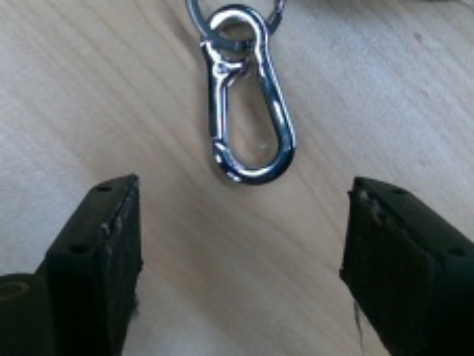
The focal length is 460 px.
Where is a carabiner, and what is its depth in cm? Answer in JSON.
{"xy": [234, 13], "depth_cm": 12.4}
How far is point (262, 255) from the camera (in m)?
0.14
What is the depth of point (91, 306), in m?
0.07
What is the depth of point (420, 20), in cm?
13.3
